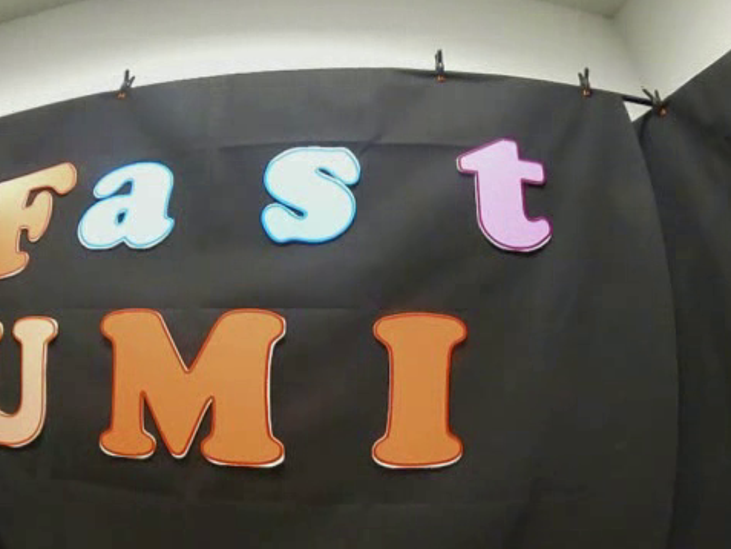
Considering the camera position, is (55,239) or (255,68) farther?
(255,68)

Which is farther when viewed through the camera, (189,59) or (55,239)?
(189,59)

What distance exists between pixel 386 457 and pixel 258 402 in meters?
0.247

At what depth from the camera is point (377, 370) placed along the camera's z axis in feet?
2.737

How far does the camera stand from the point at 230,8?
54.93 inches

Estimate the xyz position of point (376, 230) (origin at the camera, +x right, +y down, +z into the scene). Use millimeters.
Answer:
(20, -95, 931)

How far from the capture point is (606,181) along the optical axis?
3.353 feet

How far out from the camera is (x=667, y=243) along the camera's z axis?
3.302 feet

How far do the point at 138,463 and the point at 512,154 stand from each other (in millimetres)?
1033

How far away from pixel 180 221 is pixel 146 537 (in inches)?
26.97

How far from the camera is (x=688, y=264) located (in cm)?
94.3

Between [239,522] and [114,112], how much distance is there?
1056 mm

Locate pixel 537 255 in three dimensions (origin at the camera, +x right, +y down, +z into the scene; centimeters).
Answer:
(33.8, -5.2, 93.5)

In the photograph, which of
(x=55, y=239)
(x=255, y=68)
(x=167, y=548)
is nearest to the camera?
(x=167, y=548)

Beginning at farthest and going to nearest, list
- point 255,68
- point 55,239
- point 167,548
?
point 255,68 → point 55,239 → point 167,548

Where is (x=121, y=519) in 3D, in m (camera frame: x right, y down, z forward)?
(-0.450, 0.484, 0.706)

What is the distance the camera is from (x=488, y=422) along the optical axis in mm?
810

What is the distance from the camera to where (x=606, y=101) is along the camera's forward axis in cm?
113.2

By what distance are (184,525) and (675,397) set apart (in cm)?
100.5

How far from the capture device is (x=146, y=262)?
88.4 centimetres

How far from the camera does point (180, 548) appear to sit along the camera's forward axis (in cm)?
69.6

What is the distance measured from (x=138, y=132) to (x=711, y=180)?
1299 millimetres

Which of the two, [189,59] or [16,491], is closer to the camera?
[16,491]
